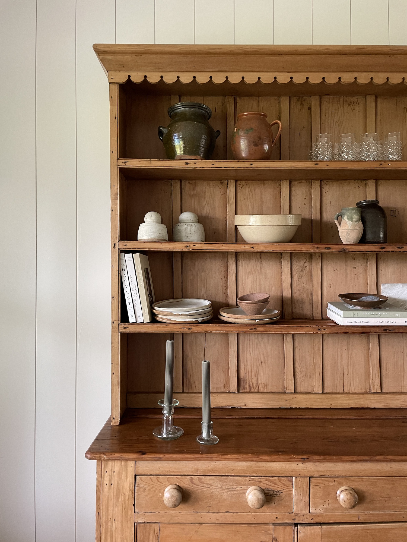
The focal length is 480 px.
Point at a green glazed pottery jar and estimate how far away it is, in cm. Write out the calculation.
Position in the image: (189, 132)
Edge pixels: (187, 157), (190, 102)
Span in the image = sqrt((190 - 187)^2 + (157 - 102)^2) = 55 px
True span ≈ 21.0 cm
Distance from the camera = focal length * true span / span in the image = 480 * 21.0 / 55 = 183.3 cm
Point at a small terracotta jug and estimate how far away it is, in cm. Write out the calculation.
Position in the image: (253, 136)
Edge pixels: (243, 159), (264, 113)
Span in the image = sqrt((264 - 243)^2 + (159 - 113)^2) = 51 px
True span ≈ 19.1 cm
Distance from the camera = focal length * true span / span in the image = 480 * 19.1 / 51 = 179.8 cm
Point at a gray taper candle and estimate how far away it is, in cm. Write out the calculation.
Position in the image: (169, 373)
Edge pixels: (168, 404), (170, 340)
Span in the image = sqrt((170 - 168)^2 + (404 - 340)^2) = 64 px
True span ≈ 22.2 cm
Distance from the camera = focal length * true span / span in the image = 480 * 22.2 / 64 = 166.5 cm
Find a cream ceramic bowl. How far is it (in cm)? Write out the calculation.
Position in the image: (267, 227)
Edge pixels: (237, 227), (298, 227)
Span in the image = 298 - 237 = 61 px
True span ≈ 22.7 cm
Distance from the camera = focal length * true span / span in the image = 480 * 22.7 / 61 = 178.6 cm
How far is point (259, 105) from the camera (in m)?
1.968
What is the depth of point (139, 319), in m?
1.764
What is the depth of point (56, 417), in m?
1.995
